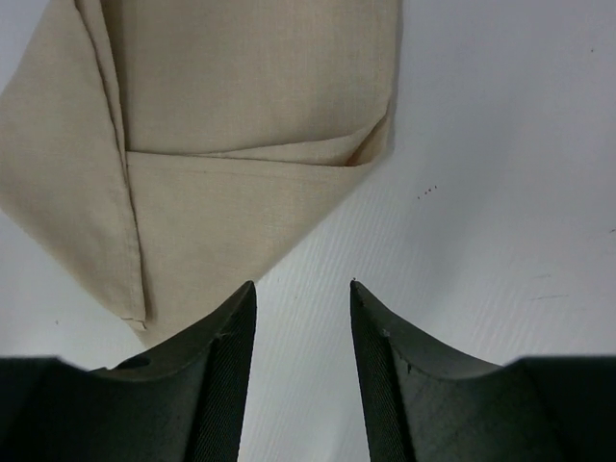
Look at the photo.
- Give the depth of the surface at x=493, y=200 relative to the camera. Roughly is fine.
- about 23 cm
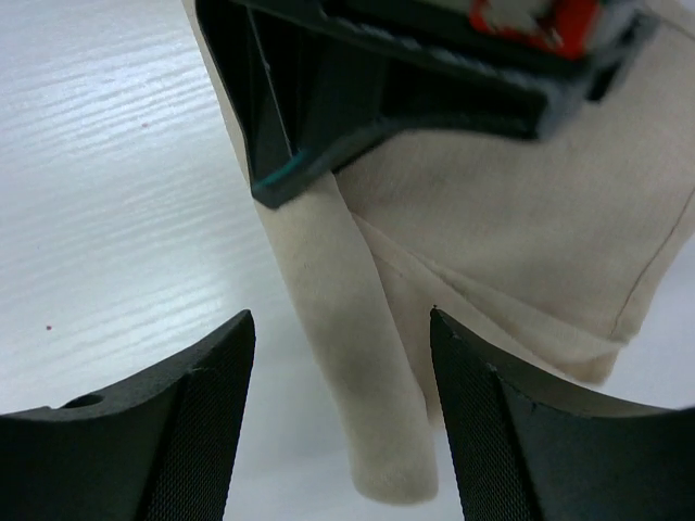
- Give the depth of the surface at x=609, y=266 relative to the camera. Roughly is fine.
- about 21 cm
